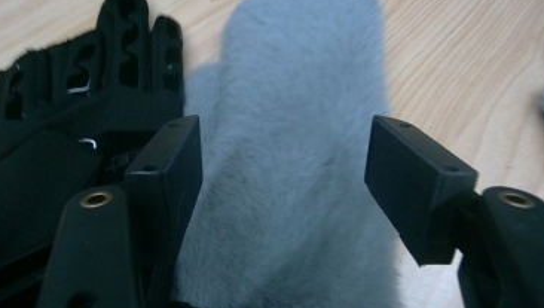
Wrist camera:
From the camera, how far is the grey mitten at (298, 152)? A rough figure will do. 14 centimeters
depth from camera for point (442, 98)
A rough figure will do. 17 centimeters
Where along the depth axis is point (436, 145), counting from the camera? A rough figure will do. 9 centimeters
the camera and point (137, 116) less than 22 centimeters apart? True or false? true
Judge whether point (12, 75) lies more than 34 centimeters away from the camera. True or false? false
